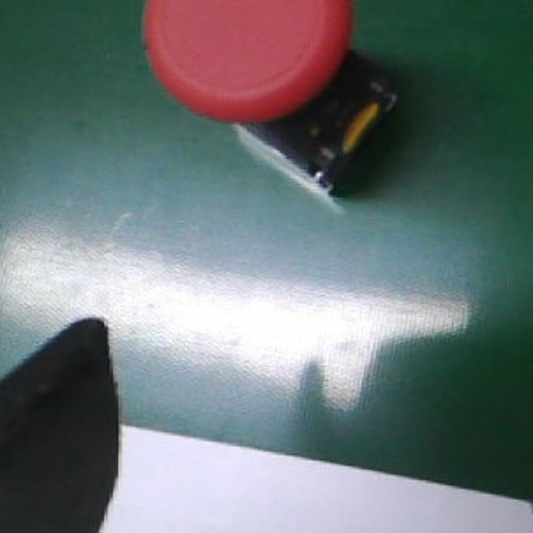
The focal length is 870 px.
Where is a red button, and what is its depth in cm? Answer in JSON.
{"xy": [249, 7], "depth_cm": 15.1}
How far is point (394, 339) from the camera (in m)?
0.210
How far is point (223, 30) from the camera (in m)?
0.151
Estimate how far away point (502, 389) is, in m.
0.205
